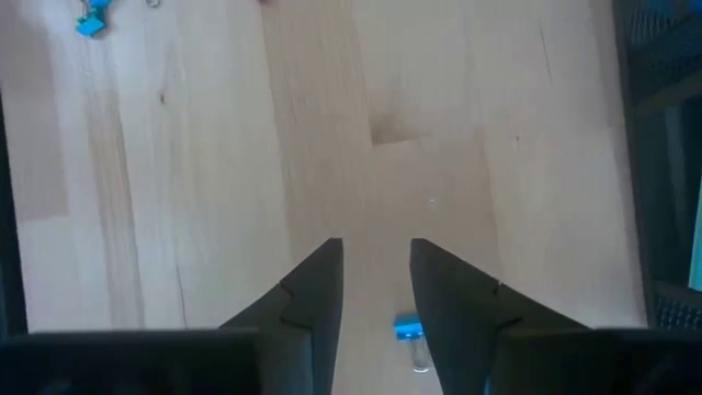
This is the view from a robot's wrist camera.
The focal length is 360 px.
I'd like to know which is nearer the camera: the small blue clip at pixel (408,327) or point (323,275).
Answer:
point (323,275)
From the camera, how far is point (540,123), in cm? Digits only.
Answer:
13.6
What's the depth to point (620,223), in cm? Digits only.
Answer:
12.9
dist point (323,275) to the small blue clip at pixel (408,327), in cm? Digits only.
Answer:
8.6
